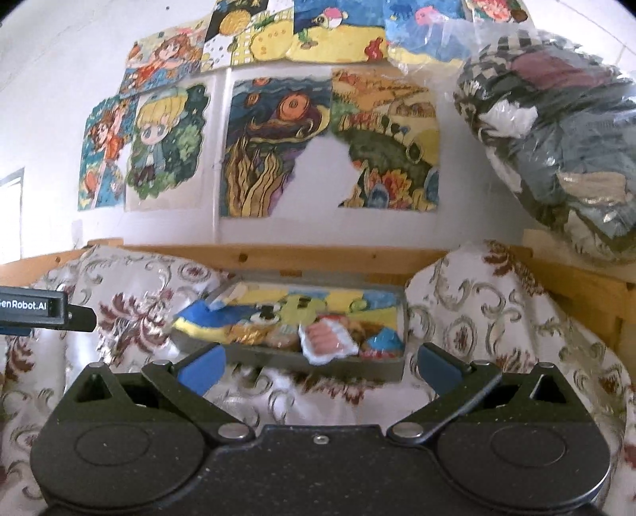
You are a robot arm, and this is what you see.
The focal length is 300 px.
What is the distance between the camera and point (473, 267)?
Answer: Roughly 45.1 centimeters
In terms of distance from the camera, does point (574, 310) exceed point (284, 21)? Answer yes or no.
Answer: No
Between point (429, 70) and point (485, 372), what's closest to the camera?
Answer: Point (485, 372)
